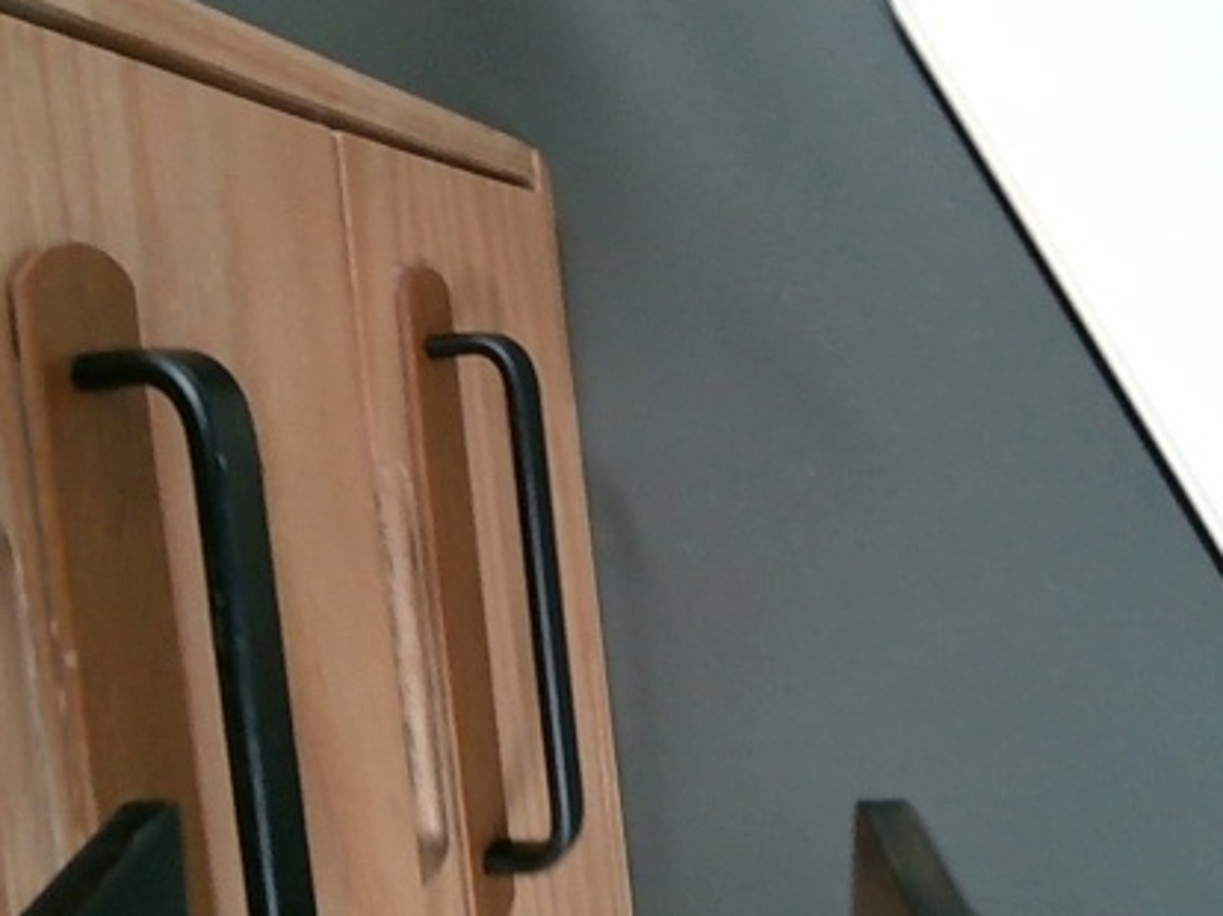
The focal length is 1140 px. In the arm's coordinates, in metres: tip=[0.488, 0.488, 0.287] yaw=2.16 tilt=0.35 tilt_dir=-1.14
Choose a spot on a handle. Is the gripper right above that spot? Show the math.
Handle: at (214, 412)
Where the gripper would land: (831, 504)
Error right in the image ≈ -0.070 m
Error up in the image ≈ 0.053 m
Image right, in the arm's axes = (cos(yaw), sin(yaw)) = (cos(2.16), sin(2.16)) = (-0.556, 0.831)
Image up, in the arm's axes = (-sin(yaw), cos(yaw)) = (-0.831, -0.556)
Move = error right · image right + error up · image up = -0.070 · (-0.556, 0.831) + 0.053 · (-0.831, -0.556) = (-0.005, -0.088) m
Target = tip + move = (0.488, 0.488) + (-0.005, -0.088) = (0.483, 0.400) m
Length of the move = √((-0.005)² + (-0.088)²) = 0.088 m
Lined up (within 0.02 m)? 0.088 ≥ 0.02, so no
